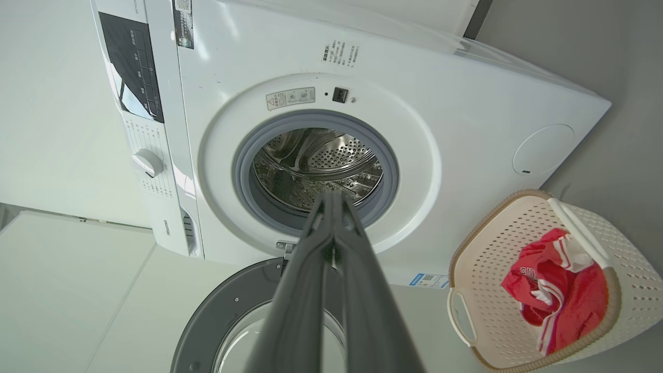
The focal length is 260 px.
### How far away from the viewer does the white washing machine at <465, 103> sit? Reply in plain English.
Looking through the camera, the white washing machine at <465, 103> is about 41.1 cm away.

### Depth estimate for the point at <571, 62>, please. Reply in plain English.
By my estimate, the point at <571, 62> is 52.5 cm from the camera.

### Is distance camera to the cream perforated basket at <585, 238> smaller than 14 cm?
No.

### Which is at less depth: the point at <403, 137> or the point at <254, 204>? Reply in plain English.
The point at <403, 137> and the point at <254, 204> differ in depth, and the closer of them is the point at <403, 137>.

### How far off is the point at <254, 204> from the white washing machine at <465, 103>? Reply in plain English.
Taking depth into account, the white washing machine at <465, 103> and the point at <254, 204> are 45.8 cm apart.

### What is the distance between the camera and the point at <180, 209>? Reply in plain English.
From where the picture was taken, the point at <180, 209> is about 56.8 cm away.

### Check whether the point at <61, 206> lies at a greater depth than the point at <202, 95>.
Yes.

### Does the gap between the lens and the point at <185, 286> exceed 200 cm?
No.

